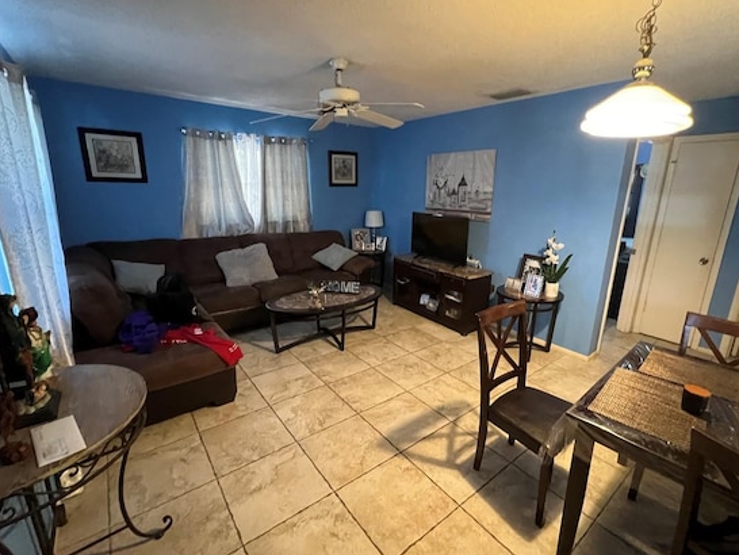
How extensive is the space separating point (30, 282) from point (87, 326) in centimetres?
71

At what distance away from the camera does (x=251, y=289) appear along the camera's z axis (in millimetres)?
3672

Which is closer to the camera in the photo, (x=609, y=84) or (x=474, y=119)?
(x=609, y=84)

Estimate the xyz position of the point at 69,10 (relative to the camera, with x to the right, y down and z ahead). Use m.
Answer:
(-1.50, -1.35, 1.84)

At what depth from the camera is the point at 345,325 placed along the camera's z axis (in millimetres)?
3742

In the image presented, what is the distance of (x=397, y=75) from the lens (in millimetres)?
2616

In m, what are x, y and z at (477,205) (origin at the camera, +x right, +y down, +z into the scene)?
(1.22, -0.81, 3.75)

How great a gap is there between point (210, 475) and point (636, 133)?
8.26ft

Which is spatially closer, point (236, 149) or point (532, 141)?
point (532, 141)

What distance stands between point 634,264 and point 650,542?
2.91 meters

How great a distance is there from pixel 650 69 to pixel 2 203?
251cm

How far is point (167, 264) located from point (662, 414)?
162 inches

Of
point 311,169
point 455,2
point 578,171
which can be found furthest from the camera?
point 311,169

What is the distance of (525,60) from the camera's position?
2.19 metres

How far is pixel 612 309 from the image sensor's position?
157 inches

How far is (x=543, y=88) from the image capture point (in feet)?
9.14

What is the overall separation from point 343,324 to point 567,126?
2.67m

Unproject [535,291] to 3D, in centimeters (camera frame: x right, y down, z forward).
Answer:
(152, 13, 302)

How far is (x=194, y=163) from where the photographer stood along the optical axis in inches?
153

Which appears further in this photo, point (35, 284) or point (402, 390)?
point (402, 390)

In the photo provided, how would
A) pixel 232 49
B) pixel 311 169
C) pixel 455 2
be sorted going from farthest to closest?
pixel 311 169 → pixel 232 49 → pixel 455 2

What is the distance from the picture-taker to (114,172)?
11.8 ft

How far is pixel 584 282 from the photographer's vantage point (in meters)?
2.98
